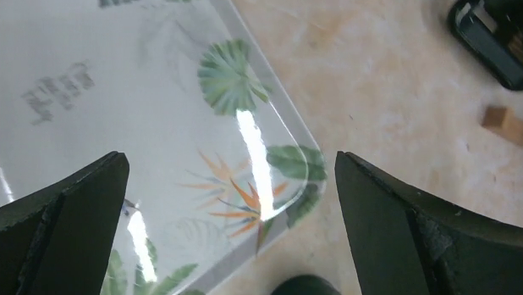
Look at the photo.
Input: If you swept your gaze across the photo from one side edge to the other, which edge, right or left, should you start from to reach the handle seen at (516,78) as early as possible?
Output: right
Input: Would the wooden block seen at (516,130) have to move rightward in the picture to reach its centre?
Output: no
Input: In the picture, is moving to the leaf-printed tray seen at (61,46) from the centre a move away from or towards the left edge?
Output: towards
